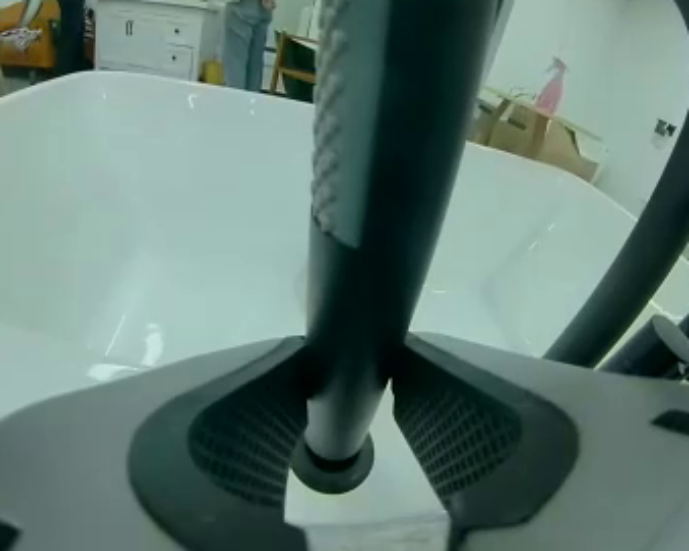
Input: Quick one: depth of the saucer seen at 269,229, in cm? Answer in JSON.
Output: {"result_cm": null}
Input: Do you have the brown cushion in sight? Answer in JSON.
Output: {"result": false}
Input: How far off is the spot at 608,137 from whoever took this picture, in cm? Answer in JSON.
Output: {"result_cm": 251.3}
Input: Does the tub seen at 175,196 sit beyond the 90 cm mark from the camera? Answer in JSON.
Output: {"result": false}
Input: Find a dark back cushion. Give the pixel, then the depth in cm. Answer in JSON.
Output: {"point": null, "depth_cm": null}
Input: Taking 20 cm as the threshold, is the spot at 72,212 beyond it from the camera? Answer in JSON.
Output: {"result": true}
